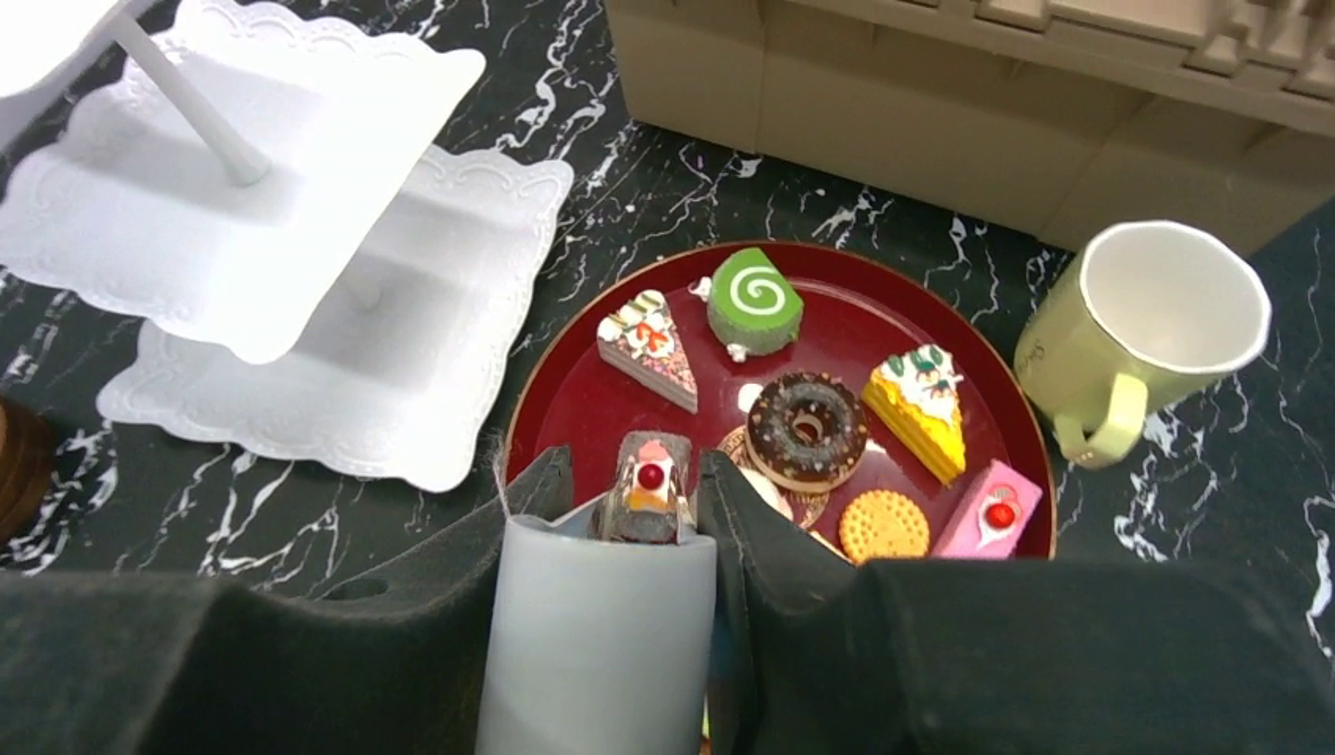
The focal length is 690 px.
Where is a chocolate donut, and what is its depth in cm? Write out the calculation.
Location: (803, 420)
Opposite edges: (777, 484), (837, 379)
Apparent size = √((837 - 777)² + (484 - 379)²) = 121 px
Physical size ≈ 7.0 cm
Distance from the camera = focal length · physical size / apparent size = 690 · 7.0 / 121 = 39.9 cm
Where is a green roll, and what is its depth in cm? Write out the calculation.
Location: (753, 298)
Opposite edges: (718, 267), (782, 347)
Apparent size = √((782 - 718)² + (347 - 267)²) = 102 px
Physical size ≈ 6.2 cm
Distance from the camera = focal length · physical size / apparent size = 690 · 6.2 / 102 = 41.9 cm
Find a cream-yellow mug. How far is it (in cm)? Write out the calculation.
Location: (1151, 318)
Opposite edges: (1078, 257), (1184, 397)
Apparent size = √((1184 - 1078)² + (397 - 257)²) = 176 px
Physical size ≈ 8.1 cm
Distance from the camera = focal length · physical size / apparent size = 690 · 8.1 / 176 = 31.8 cm
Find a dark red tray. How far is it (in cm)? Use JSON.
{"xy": [874, 313], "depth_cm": 43.9}
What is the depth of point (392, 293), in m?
0.466
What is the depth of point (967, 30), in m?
0.321
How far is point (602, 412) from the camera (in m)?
0.420
